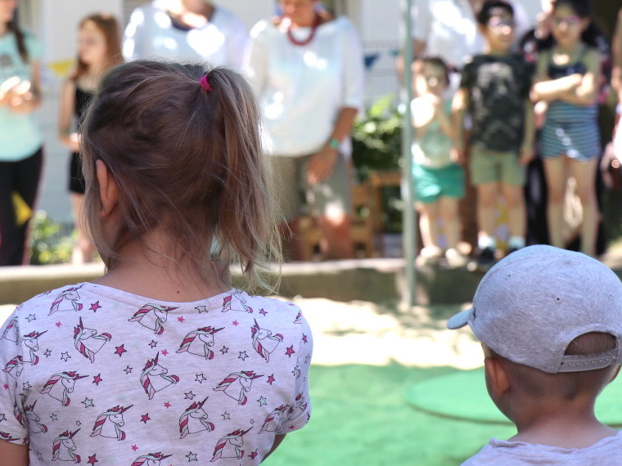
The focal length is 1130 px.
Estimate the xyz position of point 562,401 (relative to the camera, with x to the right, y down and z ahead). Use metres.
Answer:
(0.40, 0.27, 1.79)

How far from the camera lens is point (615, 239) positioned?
10.7 m

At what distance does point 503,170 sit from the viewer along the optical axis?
23.6ft

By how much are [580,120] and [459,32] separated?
3.39ft

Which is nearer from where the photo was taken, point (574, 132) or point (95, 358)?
point (95, 358)

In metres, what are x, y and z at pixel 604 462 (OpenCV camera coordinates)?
(0.45, 0.35, 1.71)

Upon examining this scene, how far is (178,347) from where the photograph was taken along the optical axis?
1794 millimetres

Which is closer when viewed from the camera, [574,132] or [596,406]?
[596,406]

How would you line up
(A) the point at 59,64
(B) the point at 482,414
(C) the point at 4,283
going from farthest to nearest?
1. (A) the point at 59,64
2. (C) the point at 4,283
3. (B) the point at 482,414

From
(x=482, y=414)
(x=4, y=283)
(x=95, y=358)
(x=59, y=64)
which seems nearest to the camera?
(x=95, y=358)

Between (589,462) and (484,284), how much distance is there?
34cm

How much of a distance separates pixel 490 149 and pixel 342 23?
125 cm

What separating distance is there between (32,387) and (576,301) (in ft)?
2.77

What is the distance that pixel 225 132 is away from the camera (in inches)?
72.3

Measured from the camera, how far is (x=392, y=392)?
5.26m

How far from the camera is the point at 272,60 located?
7.14m

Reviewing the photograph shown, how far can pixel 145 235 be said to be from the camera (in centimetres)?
185

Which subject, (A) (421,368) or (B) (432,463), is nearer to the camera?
(B) (432,463)

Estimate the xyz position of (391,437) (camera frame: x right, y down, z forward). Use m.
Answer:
(0.32, 0.82, 4.53)

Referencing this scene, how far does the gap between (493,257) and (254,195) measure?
5525 millimetres

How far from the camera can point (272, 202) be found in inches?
77.9

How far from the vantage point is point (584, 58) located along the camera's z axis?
695 centimetres

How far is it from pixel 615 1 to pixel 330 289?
174 inches
